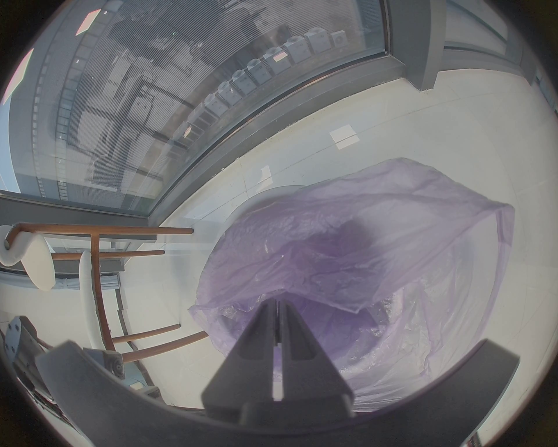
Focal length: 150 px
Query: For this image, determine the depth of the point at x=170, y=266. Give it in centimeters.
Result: 65.7
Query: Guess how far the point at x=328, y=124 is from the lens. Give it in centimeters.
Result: 35.9
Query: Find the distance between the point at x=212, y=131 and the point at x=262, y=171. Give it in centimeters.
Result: 26.5
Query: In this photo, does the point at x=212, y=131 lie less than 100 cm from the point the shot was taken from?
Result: yep
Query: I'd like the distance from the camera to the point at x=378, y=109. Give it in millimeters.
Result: 299
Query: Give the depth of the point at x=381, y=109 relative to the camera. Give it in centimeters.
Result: 29.5
